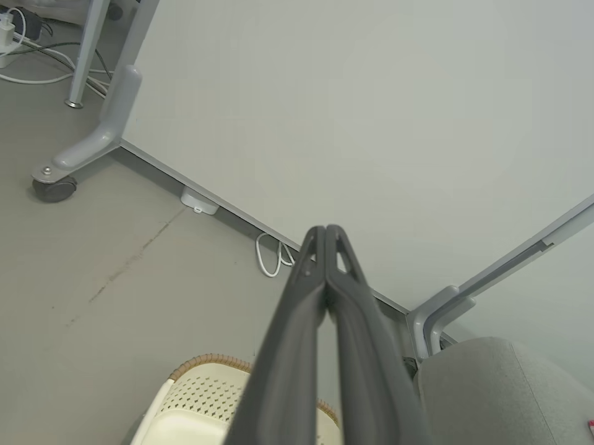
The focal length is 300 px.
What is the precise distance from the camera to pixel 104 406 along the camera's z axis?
463 millimetres

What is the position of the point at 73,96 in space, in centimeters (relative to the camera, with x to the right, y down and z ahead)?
(-57.6, -32.9, 82.5)

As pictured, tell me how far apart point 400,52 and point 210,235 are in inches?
23.58

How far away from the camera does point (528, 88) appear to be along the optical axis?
20.78 inches

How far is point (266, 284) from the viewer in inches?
31.08

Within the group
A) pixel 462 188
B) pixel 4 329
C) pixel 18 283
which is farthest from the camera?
pixel 462 188

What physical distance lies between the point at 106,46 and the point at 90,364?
1066 mm

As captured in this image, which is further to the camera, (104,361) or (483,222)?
(483,222)

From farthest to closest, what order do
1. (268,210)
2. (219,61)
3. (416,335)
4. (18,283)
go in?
(416,335) > (268,210) > (219,61) > (18,283)

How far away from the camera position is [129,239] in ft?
2.183

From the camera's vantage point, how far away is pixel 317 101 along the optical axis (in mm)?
612

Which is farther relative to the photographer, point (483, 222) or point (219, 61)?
point (483, 222)

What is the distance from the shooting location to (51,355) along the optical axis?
1.550 ft

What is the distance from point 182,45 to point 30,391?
1.991 ft

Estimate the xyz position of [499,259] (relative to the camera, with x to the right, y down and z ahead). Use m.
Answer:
(0.552, 0.102, 0.767)

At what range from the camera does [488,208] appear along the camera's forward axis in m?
0.685

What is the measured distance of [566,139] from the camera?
1.857 ft

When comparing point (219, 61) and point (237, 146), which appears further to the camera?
point (237, 146)

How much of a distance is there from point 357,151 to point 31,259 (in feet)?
2.055

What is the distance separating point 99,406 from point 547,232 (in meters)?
0.981

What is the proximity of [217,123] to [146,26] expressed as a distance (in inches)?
8.41

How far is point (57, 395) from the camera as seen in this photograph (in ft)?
1.460

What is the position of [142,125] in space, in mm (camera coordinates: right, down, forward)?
(-340, -217, 702)
